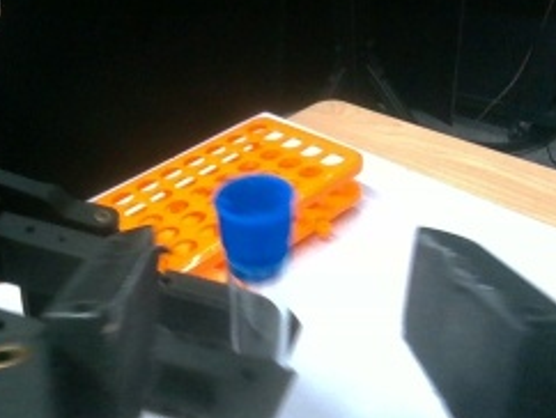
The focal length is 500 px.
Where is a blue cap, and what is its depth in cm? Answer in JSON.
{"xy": [253, 198], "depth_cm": 10.2}
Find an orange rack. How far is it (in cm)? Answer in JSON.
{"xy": [164, 198], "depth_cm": 37.7}
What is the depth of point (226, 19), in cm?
131.3
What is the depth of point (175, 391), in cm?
11.9
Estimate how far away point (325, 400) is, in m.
0.27
